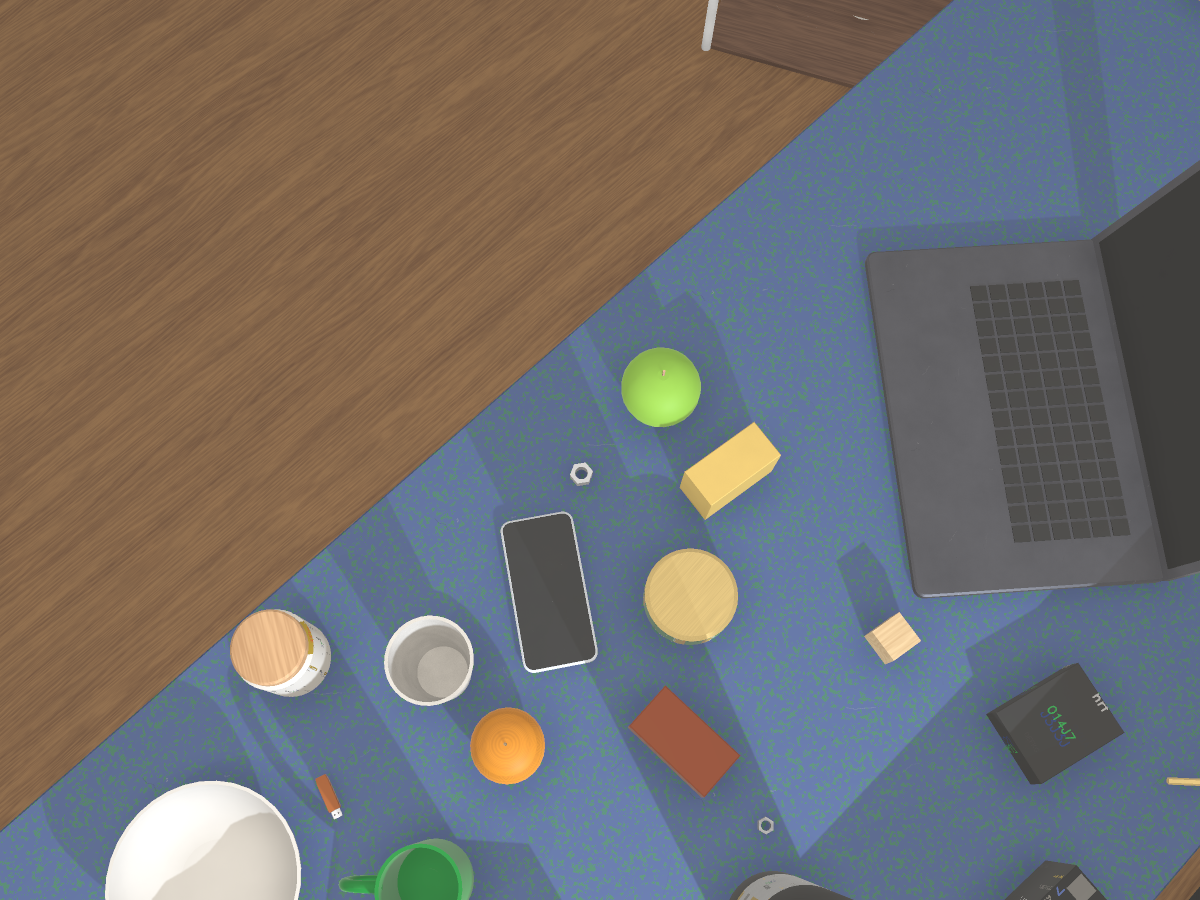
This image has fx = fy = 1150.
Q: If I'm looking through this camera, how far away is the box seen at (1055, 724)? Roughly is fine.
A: 1025 millimetres.
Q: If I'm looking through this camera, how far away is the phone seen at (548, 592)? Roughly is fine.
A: 1072 millimetres.
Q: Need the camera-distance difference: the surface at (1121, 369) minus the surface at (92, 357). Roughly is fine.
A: -803 millimetres.
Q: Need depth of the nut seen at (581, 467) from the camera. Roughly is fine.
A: 1107 millimetres.
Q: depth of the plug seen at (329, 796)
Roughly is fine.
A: 1019 millimetres.
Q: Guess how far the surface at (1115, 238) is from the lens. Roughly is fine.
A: 1144 millimetres.
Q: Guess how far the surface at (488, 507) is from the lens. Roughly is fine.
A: 1102 millimetres.
